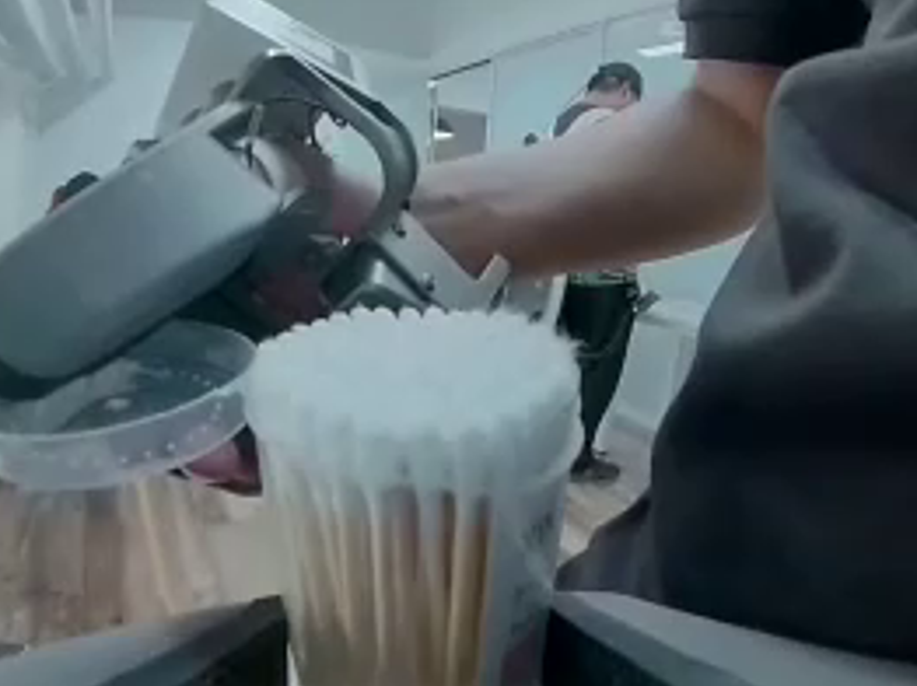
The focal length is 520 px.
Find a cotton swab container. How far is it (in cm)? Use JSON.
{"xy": [421, 442], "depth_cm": 7.6}
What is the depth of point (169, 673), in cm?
7.1
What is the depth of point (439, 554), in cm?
8.1
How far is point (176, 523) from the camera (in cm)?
175.7
